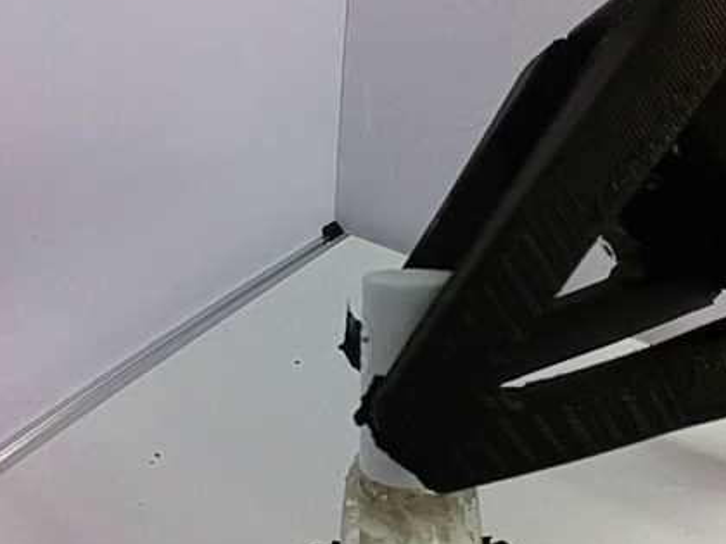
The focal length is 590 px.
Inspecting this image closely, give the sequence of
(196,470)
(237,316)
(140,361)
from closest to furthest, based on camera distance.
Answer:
(196,470)
(140,361)
(237,316)

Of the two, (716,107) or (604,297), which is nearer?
(716,107)

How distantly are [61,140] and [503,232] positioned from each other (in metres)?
0.517

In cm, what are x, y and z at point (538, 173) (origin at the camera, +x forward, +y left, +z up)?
(6.3, -2.0, 1.1)

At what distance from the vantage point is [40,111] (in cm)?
44.8

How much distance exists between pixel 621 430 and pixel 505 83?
0.675m

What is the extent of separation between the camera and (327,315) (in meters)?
0.704

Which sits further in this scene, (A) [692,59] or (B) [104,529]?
(B) [104,529]

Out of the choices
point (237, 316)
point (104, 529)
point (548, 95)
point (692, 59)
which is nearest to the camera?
point (692, 59)

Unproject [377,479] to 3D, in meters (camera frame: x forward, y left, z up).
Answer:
(0.081, -0.002, -0.030)

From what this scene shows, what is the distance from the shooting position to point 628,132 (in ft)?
0.193

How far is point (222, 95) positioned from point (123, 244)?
197 millimetres

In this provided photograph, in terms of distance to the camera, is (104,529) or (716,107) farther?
(104,529)

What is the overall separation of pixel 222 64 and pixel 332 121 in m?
0.246

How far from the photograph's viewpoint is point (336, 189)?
2.960 feet

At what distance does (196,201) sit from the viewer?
65.6 centimetres

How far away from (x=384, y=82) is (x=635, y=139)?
2.489ft

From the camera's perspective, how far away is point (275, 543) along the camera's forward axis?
433mm

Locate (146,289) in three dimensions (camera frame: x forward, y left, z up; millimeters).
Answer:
(633, 244, -20)

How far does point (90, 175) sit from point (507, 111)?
1.664ft

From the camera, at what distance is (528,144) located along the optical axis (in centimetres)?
10.4

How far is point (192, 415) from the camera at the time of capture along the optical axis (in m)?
0.551

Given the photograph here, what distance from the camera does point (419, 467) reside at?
0.071m
